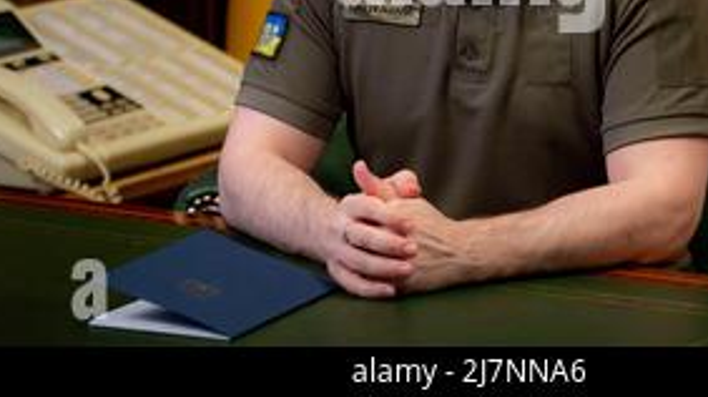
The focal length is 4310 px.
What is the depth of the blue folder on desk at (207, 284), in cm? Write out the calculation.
Opposite edges: (110, 272), (330, 290)
Real size ≈ 20.2 cm
Size in the image = √((330 - 110)² + (290 - 272)²) = 221 px
Depth = focal length · real size / size in the image = 4310 · 20.2 / 221 = 393.9 cm
